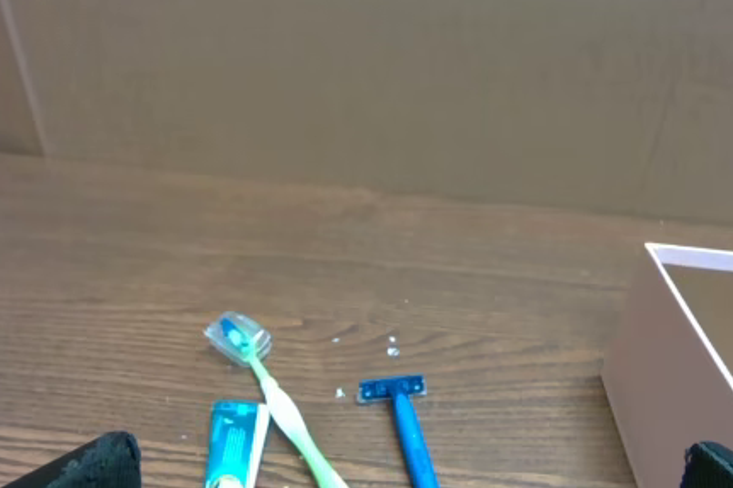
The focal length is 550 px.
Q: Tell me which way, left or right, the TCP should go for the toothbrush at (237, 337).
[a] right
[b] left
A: [b]
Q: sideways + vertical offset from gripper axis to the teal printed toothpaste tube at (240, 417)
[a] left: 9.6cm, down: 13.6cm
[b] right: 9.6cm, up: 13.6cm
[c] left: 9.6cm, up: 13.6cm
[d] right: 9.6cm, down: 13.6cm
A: [a]
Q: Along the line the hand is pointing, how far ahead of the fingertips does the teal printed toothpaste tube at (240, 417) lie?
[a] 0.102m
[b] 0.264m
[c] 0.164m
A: [c]
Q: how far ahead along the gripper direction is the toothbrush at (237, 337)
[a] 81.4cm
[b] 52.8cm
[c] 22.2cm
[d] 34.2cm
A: [c]
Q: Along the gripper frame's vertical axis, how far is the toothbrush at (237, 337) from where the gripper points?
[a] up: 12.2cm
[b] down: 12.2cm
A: [b]
